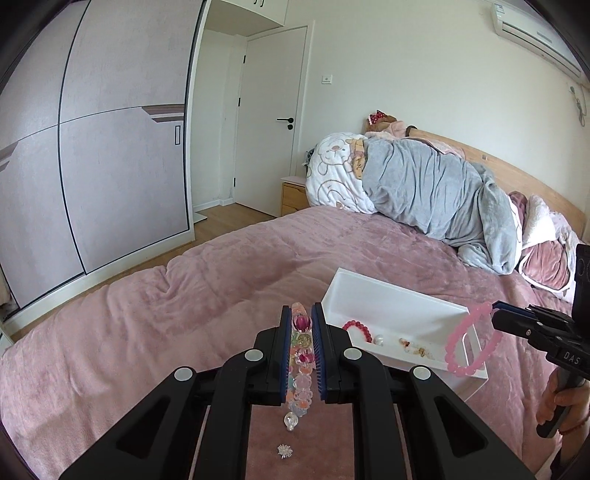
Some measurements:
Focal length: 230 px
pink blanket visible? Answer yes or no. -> yes
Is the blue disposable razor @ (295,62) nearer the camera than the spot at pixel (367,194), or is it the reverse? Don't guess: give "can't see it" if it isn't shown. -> can't see it
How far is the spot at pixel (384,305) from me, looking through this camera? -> about 414 mm
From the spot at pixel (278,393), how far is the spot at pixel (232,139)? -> about 2663 mm
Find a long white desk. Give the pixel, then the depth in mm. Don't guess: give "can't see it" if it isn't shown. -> can't see it
